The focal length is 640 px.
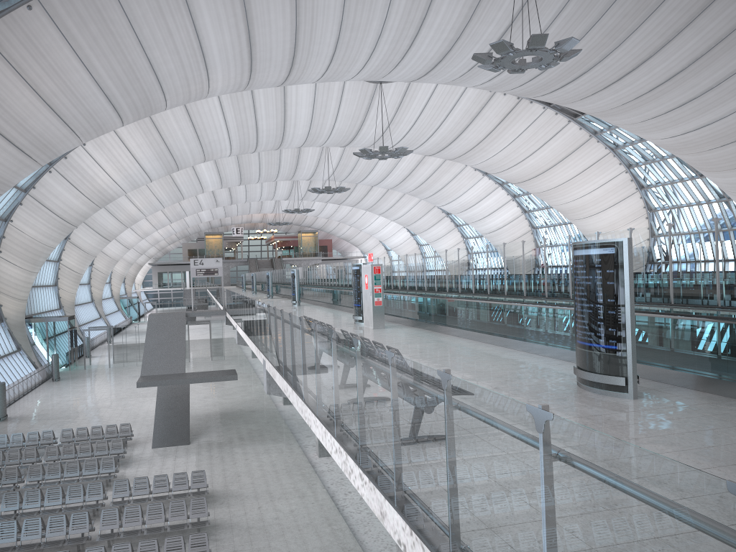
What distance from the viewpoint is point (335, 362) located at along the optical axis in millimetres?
6023

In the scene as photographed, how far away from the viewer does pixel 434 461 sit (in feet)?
11.5

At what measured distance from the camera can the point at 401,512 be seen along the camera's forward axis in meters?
4.15

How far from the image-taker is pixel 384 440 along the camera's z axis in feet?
14.7

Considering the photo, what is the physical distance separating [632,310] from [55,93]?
2415 centimetres

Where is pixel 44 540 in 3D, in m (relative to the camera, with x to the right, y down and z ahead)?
(-8.29, 6.80, 16.36)

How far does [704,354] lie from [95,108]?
25.7m

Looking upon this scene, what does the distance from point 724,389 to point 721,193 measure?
142 ft

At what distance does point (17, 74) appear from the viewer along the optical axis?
23.1 meters

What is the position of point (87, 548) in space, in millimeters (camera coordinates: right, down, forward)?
(-6039, 5869, 13715)

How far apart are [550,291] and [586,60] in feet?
71.8

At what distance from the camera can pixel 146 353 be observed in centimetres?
2627

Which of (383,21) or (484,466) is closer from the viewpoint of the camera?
(484,466)

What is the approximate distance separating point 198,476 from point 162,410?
31.5ft

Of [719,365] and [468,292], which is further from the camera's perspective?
[468,292]

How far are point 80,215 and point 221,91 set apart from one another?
61.8ft

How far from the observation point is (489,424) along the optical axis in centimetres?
282

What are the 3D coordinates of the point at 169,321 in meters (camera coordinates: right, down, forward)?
(-9.08, 2.09, 29.24)

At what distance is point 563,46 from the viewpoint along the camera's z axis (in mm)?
22347

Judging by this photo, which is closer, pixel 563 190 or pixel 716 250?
pixel 716 250

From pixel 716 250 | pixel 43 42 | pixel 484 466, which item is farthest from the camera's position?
pixel 43 42

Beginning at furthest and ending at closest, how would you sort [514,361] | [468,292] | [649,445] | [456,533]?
[468,292]
[514,361]
[649,445]
[456,533]

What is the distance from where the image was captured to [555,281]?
13758 mm
